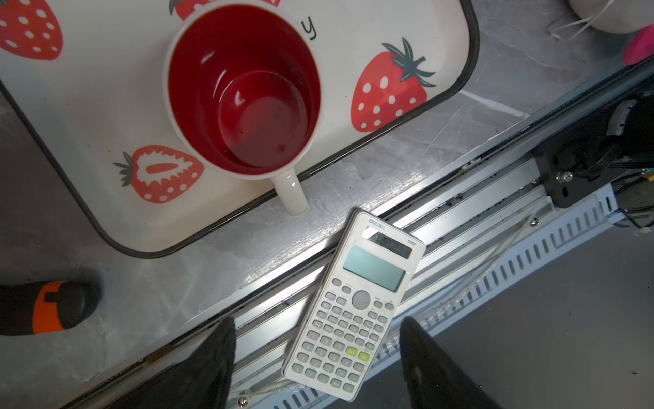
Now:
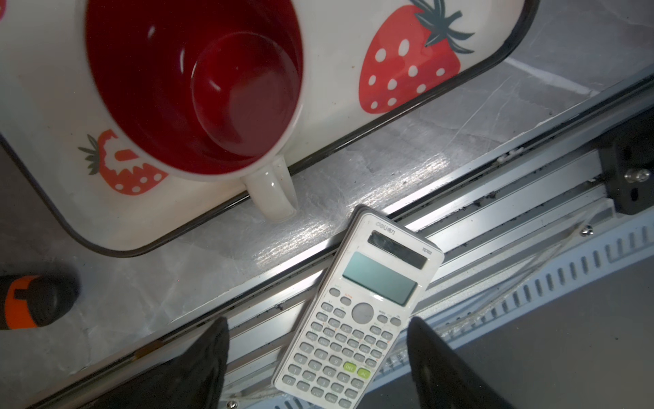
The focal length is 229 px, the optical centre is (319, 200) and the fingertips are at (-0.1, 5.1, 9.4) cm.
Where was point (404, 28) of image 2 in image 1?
[384, 68]
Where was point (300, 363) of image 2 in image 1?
[307, 351]
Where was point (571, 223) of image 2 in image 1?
[522, 217]
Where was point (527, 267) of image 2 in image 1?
[492, 255]
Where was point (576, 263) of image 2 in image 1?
[530, 250]
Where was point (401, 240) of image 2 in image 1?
[390, 234]
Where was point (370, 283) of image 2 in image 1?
[366, 273]
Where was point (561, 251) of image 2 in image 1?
[517, 240]
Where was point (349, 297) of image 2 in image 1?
[349, 286]
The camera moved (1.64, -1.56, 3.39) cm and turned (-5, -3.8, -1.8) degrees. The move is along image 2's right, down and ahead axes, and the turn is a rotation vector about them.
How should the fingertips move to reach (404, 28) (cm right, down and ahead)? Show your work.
In image 1: (384, 68)
Lens distortion: small, but non-square pixels can throw off triangulation
Depth by eye ≈ 15.7 cm
Right of the camera ≈ 5.9 cm
Down from the camera ≈ -11.0 cm
Offset = (right, down, depth) - fingertips = (5.9, -11.0, 15.7) - (-0.1, 5.1, 9.4) = (6.0, -16.1, 6.3) cm
Is that point where the fingertips would close? no
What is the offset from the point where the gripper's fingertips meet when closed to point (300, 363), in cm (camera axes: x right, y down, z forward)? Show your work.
In image 1: (307, 351)
Lens distortion: small
With the camera's turn undone = (307, 351) rotated by (5, 3.8, 1.8) degrees = (318, 323)
Parallax in y = 323 - 363 = -40 px
Pixels from centre = 323 - 200 = 123 px
Depth = (focal length × move down - pixels from centre × move ahead) / parallax = (229 × (-1.56) - 123 × 3.39) / (-40) = (-357.24 - 416.97) / (-40) = -774.21 / (-40) = 19.4 cm
Right of the camera ≈ -1.6 cm
Down from the camera ≈ 12.9 cm
Offset = (right, down, depth) - fingertips = (-1.6, 12.9, 19.4) - (-0.1, 5.1, 9.4) = (-1.5, 7.8, 10.0) cm
Is that point where the fingertips would close? no
